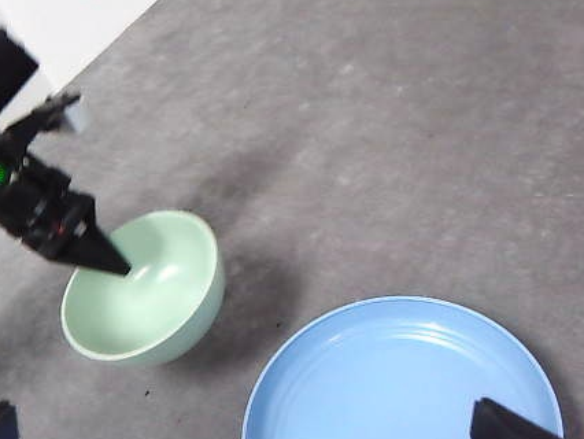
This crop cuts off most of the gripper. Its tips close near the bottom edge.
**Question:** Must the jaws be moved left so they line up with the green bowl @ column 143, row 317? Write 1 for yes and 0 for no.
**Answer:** 1

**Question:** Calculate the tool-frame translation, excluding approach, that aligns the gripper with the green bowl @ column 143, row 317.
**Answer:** 8.5 cm to the left, then 15.3 cm down

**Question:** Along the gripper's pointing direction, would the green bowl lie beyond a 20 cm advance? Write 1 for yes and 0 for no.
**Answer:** 1

